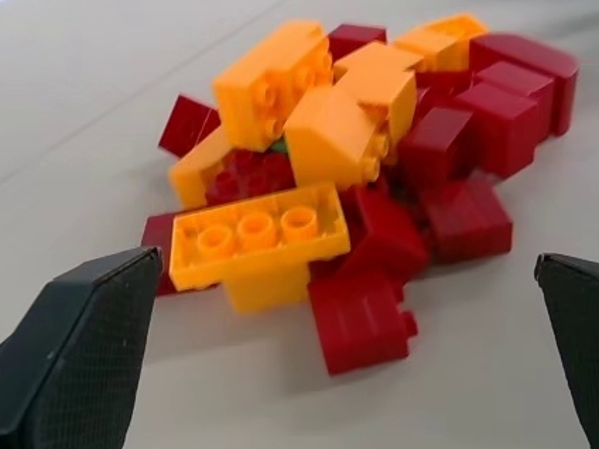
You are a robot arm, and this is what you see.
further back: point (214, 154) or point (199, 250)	Point (214, 154).
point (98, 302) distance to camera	7.3cm.
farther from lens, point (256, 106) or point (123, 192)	Point (123, 192).
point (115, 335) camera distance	7.9cm.
